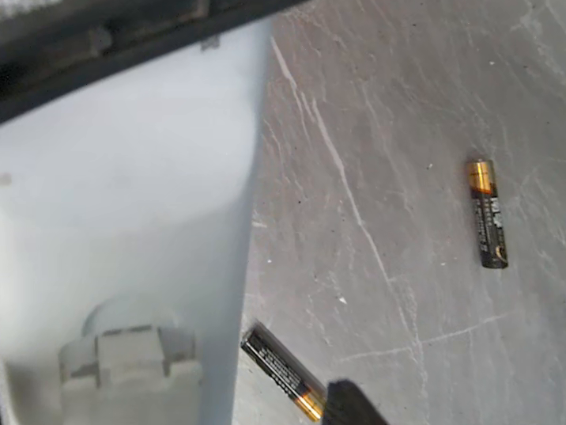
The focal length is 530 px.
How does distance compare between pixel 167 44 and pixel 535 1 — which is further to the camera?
pixel 535 1

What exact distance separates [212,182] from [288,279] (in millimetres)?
182

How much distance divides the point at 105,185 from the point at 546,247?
23.5cm

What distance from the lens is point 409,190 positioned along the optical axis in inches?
10.45

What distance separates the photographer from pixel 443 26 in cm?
26.1

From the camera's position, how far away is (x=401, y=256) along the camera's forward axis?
26.8cm

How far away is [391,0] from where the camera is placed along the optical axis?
258 millimetres

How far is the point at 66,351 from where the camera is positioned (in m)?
0.10

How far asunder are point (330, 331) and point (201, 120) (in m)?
0.20

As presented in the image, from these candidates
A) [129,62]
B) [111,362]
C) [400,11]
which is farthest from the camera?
[400,11]

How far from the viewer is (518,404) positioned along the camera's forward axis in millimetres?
274

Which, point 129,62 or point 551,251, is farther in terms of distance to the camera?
point 551,251

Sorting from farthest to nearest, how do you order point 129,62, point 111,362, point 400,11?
point 400,11 > point 111,362 > point 129,62

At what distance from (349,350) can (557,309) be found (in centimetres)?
8.9

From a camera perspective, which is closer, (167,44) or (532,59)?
(167,44)

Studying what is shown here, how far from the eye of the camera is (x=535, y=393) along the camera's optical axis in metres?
0.27

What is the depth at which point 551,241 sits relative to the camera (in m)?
0.27

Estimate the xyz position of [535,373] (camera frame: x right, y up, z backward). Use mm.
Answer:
(103, -60, -273)

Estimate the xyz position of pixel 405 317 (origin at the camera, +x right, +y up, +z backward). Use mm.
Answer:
(51, -41, -270)

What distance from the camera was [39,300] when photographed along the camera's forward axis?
0.09 m

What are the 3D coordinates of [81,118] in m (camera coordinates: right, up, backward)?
(-0.030, 0.013, -0.073)

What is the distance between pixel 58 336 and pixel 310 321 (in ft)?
0.60
